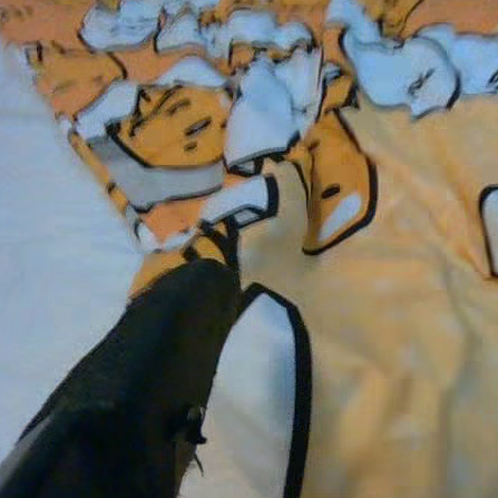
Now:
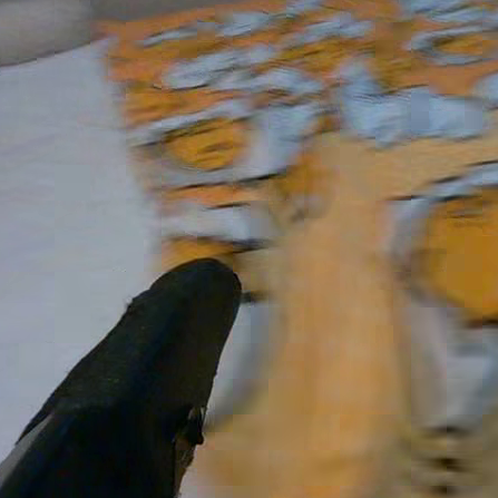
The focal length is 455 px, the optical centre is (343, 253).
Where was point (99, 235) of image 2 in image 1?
[64, 282]
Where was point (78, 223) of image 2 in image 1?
[26, 265]
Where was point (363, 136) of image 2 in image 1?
[393, 102]
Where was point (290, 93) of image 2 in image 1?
[269, 45]
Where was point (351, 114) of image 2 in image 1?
[365, 71]
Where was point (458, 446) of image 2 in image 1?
out of view
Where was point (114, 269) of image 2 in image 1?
hidden
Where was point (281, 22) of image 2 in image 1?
out of view
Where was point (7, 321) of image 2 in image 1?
out of view
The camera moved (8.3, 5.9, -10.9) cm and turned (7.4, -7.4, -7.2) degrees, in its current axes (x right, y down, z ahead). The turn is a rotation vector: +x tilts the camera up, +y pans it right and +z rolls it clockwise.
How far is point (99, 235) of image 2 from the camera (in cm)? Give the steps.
In image 1: (64, 282)
Lens distortion: small
With the camera's turn undone = (64, 282) rotated by (-7.4, 7.4, 7.2) degrees = (132, 308)
Parallax in y = 308 - 235 = 73 px
Pixels from centre = 308 - 253 = 55 px
Depth = (focal length * move down - pixels from centre * move ahead) / parallax = (455 * 5.9 - 55 * (-10.9)) / 73 = (2684.5 - (-599.5)) / 73 = 3284 / 73 = 45.0 cm
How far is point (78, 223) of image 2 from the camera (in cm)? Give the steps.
In image 1: (26, 265)
Lens distortion: small
With the camera's turn undone = (26, 265) rotated by (-7.4, 7.4, 7.2) degrees = (102, 287)
Parallax in y = 287 - 223 = 64 px
Pixels from centre = 287 - 253 = 34 px
Depth = (focal length * move down - pixels from centre * move ahead) / parallax = (455 * 5.9 - 34 * (-10.9)) / 64 = (2684.5 - (-370.6)) / 64 = 3055.1 / 64 = 47.7 cm
